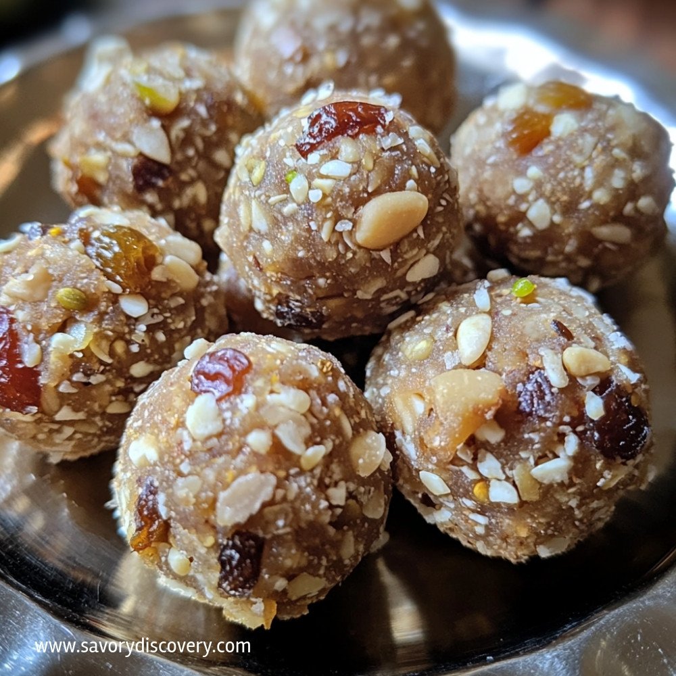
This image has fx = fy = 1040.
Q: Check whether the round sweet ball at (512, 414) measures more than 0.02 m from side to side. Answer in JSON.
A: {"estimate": true}
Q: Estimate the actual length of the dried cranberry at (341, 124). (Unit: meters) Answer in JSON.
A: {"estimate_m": 0.014}
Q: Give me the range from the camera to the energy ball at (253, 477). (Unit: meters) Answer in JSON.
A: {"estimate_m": 0.132}
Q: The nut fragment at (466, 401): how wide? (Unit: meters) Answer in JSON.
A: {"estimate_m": 0.011}
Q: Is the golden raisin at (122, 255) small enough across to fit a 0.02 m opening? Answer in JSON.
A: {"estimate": true}
